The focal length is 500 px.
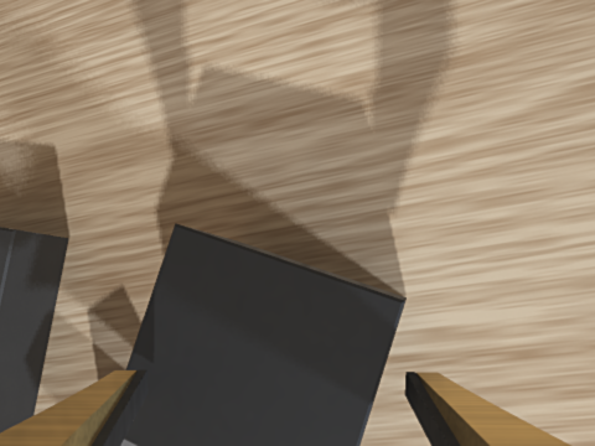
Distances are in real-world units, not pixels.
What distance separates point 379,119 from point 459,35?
0.131 ft

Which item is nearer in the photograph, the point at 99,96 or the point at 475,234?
the point at 475,234

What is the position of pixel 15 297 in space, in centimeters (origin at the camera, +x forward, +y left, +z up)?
(17.9, 10.5, -2.8)

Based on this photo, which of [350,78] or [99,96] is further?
[99,96]

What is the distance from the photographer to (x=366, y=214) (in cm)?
17.9

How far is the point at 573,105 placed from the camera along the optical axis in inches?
6.67

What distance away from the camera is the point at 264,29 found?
19.7 cm

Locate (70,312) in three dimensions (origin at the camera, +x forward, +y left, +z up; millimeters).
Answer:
(200, 94, -37)

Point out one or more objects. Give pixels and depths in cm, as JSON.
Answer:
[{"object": "box", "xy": [257, 348], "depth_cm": 12.7}]

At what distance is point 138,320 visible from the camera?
193mm

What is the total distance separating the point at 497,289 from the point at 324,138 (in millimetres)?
79

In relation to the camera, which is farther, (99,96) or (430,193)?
(99,96)

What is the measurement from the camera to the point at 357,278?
0.177m

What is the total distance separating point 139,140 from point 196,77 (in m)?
0.035

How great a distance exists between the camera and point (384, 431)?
0.552 feet

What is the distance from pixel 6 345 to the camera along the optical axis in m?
0.178

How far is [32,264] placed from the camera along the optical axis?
18.5cm

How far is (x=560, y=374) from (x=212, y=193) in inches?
5.24
